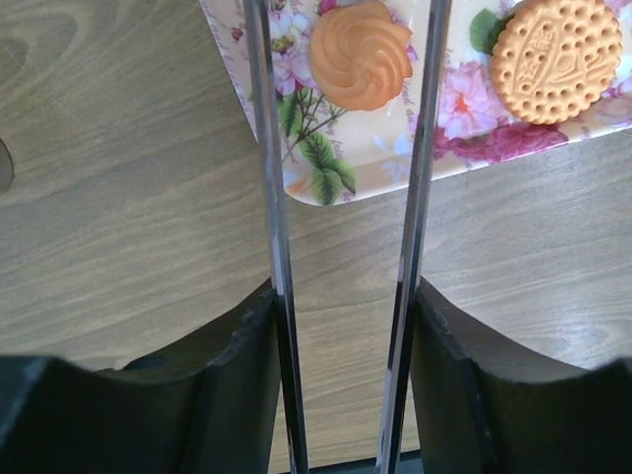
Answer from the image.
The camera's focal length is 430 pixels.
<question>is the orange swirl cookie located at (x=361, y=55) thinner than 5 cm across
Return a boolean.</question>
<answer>true</answer>
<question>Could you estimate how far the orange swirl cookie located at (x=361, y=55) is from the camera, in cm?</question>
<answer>16.5 cm</answer>
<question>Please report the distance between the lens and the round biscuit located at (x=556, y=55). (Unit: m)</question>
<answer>0.163 m</answer>
